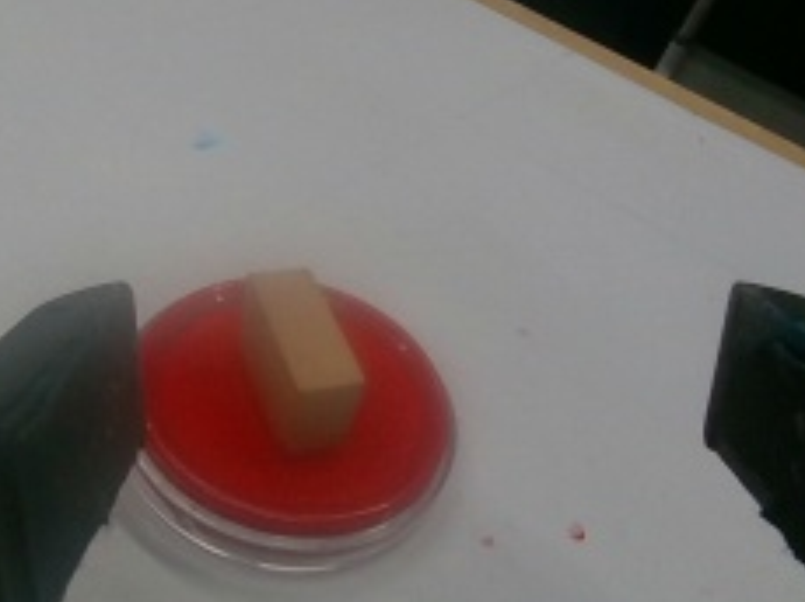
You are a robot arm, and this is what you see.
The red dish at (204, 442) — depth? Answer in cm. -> Estimated at 16.3 centimetres.
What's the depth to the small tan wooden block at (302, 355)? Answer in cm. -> Approximately 15.6 centimetres.
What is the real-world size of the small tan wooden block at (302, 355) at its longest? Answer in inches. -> I'd put the small tan wooden block at (302, 355) at 1.6 inches.
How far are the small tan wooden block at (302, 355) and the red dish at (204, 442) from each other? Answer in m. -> ~0.030 metres
